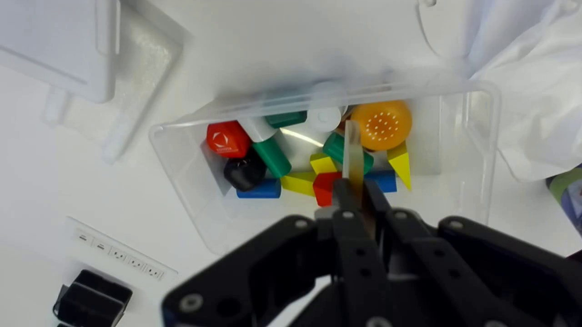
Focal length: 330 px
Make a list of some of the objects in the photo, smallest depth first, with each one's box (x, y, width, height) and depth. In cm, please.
1. white plastic bag: [472, 0, 110, 181], 30.3 cm
2. orange round shaker: [350, 100, 62, 51], 35.7 cm
3. white cylinder: [306, 82, 41, 50], 35.9 cm
4. white cylinder: [238, 117, 39, 26], 38.6 cm
5. yellow block: [387, 142, 24, 48], 39.0 cm
6. red block: [206, 121, 45, 37], 39.3 cm
7. green cylinder: [323, 133, 51, 41], 39.8 cm
8. clear plastic bin: [150, 72, 350, 182], 40.4 cm
9. green cylinder: [252, 137, 39, 41], 41.3 cm
10. black round object: [223, 148, 43, 44], 41.3 cm
11. yellow block: [310, 153, 27, 21], 42.4 cm
12. yellow block: [280, 172, 36, 25], 44.5 cm
13. white power strip: [67, 217, 111, 64], 65.6 cm

